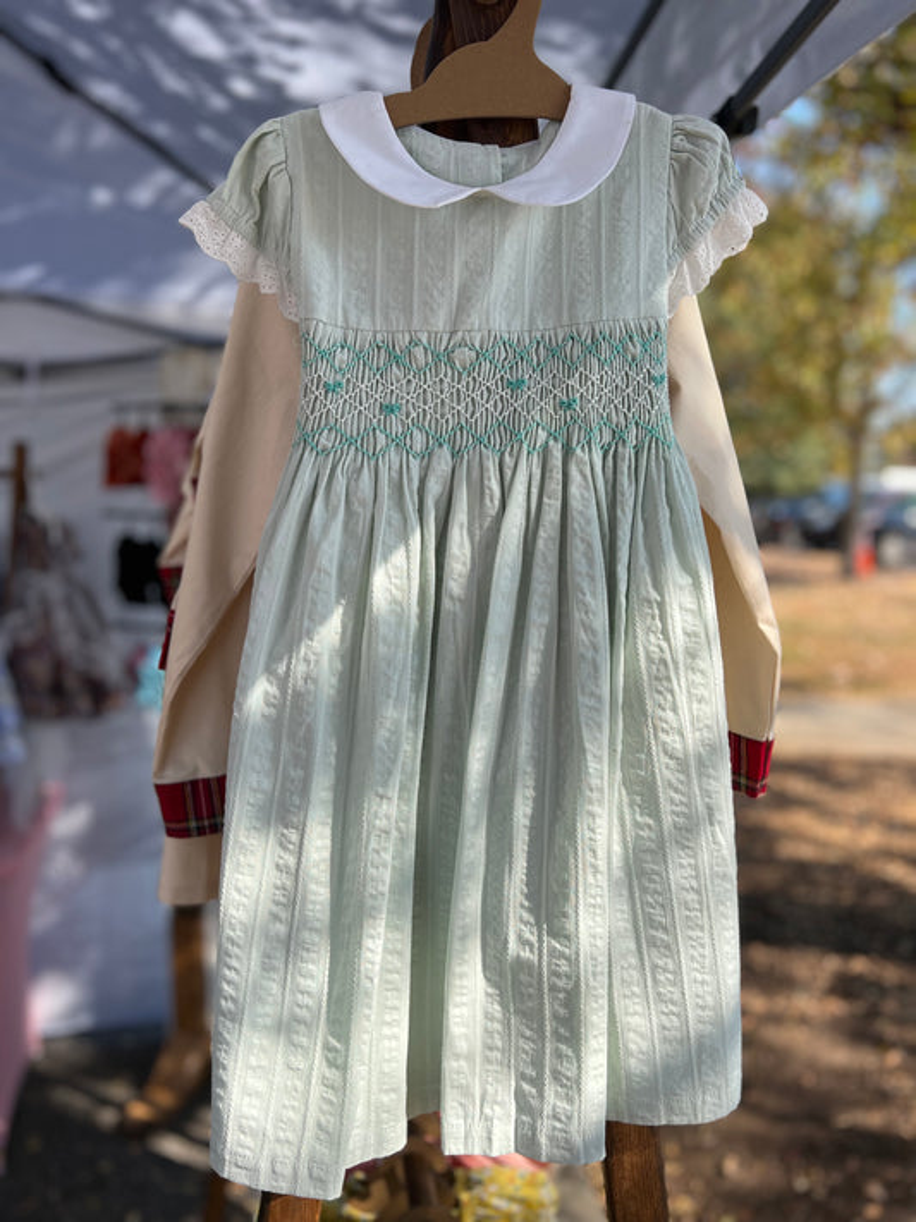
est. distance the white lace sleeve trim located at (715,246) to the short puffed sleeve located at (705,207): 2.5 cm.
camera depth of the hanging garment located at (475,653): 94.5 cm.
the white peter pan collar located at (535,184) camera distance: 91.4 cm.
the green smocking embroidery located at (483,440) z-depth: 94.4 cm.
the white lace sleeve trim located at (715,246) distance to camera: 94.5 cm.
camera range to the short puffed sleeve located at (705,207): 93.0 cm.
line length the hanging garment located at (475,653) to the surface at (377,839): 12.0 cm.
